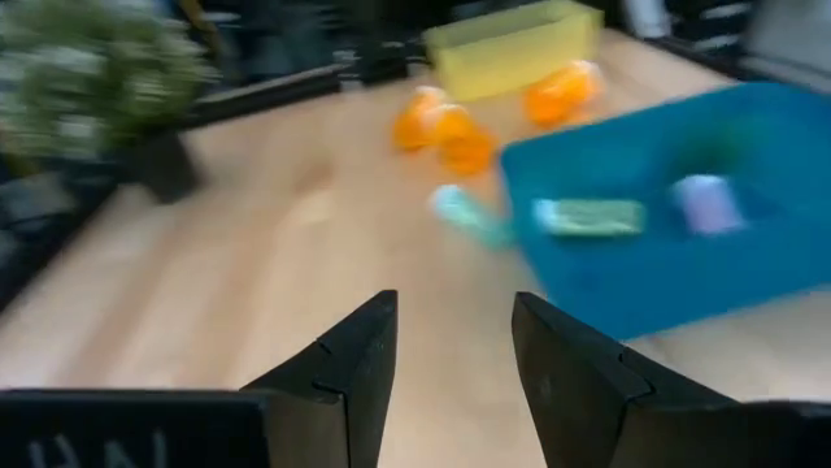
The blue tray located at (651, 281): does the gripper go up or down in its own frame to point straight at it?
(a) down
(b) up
a

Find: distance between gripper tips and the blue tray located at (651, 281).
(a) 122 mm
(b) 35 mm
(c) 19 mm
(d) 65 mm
a

